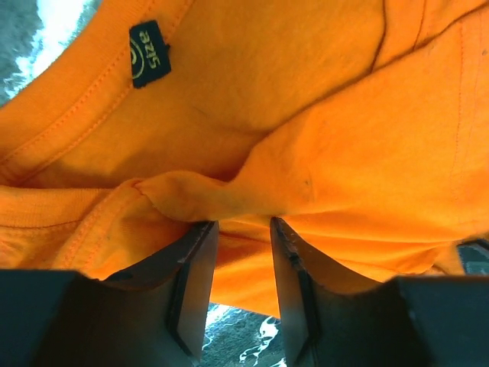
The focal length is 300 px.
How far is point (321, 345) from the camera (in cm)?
6.2
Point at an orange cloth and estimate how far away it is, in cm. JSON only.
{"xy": [333, 118], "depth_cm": 13.3}
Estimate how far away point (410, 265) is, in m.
0.218
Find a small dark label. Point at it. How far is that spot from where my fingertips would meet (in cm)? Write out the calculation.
Where the fingertips would meet: at (241, 225), depth ≈ 14.9 cm
Small dark label: at (150, 61), depth ≈ 10.1 cm
Ahead = object depth - fingertip depth = 10.1 - 14.9 = -4.8 cm
Right of the fingertips ≈ -3.1 cm
Down from the fingertips ≈ -6.2 cm
Total distance = sqrt(ahead^2 + right^2 + down^2) = sqrt((-4.8)^2 + (-3.1)^2 + (-6.2)^2) = 8.4 cm
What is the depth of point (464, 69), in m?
0.132
